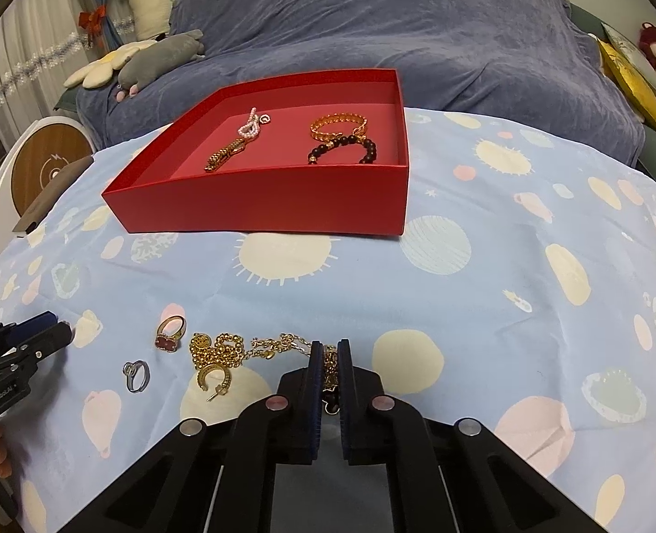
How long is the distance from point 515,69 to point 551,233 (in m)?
0.753

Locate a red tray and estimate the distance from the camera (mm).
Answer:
(266,208), 165 mm

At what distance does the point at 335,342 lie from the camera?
134 mm

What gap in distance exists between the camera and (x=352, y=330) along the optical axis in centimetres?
13.7

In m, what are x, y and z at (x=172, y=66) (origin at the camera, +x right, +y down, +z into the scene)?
(-0.664, -0.863, 0.832)

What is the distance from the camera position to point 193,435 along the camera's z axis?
0.061 m

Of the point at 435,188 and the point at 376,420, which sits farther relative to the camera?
the point at 435,188

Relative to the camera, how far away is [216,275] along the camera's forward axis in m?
0.168

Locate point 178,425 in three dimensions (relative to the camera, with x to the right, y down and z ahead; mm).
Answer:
(-44, 46, 64)

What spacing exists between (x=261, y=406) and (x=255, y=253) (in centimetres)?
11.5

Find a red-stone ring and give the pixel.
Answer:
[171,333]

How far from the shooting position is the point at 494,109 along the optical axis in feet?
1.874

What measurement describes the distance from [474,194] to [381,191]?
0.100 metres

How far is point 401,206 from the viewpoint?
0.479ft

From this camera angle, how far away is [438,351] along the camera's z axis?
0.408 ft

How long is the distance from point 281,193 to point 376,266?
2.70 inches

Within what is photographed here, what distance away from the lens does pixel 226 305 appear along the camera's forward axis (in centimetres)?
15.4

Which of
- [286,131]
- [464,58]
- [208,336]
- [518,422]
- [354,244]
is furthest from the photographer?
[464,58]

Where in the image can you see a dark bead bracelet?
(343,146)

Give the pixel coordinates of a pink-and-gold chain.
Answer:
[238,144]

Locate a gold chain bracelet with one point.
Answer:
(257, 345)

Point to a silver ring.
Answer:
(136, 374)
